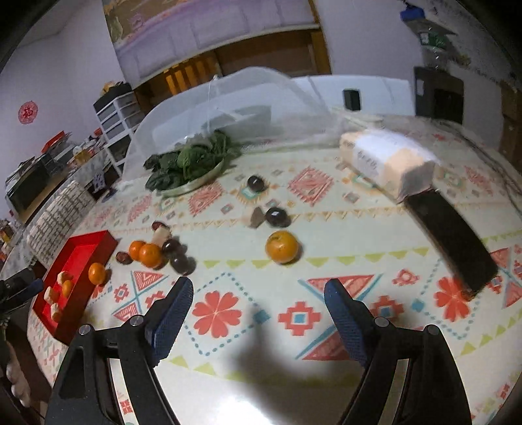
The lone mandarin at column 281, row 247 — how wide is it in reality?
~33 mm
